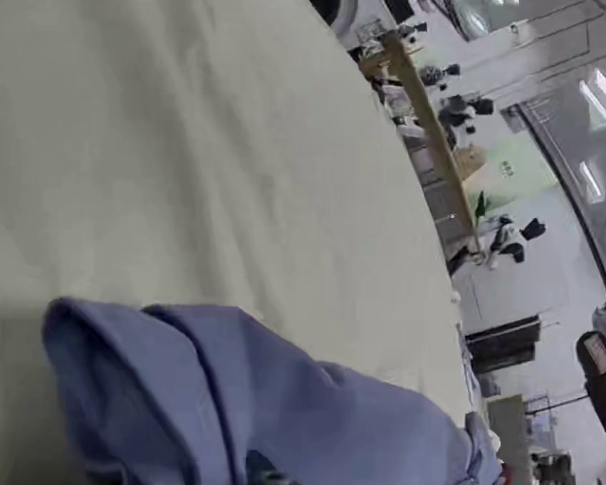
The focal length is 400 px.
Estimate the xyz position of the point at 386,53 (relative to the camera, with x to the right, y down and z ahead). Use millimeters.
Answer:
(355, -736, 1497)

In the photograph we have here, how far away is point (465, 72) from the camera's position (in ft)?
20.024

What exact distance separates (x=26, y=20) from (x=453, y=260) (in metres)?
4.678

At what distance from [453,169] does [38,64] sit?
211.0 centimetres

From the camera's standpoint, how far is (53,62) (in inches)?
4.08

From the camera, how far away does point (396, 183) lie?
0.738 meters

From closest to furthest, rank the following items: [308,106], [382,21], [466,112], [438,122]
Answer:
[308,106]
[382,21]
[438,122]
[466,112]

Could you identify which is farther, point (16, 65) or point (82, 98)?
point (82, 98)

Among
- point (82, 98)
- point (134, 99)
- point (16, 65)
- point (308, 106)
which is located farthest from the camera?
point (308, 106)

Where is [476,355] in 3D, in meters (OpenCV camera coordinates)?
(2.272, 1.369, 4.867)

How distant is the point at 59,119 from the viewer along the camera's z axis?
0.328ft

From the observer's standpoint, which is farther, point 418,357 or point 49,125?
point 418,357

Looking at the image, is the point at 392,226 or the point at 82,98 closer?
the point at 82,98

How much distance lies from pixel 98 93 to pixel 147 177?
0.034 meters

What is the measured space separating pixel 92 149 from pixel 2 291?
0.182ft

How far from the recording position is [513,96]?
20.666ft

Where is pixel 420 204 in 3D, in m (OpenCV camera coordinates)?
(0.311, -0.100, 1.054)

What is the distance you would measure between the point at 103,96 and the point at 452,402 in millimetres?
672

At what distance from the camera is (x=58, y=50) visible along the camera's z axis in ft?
0.349

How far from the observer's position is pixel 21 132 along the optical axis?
0.086m

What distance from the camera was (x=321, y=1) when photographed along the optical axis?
4.270 ft

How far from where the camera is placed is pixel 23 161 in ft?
0.278

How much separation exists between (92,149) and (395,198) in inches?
23.22
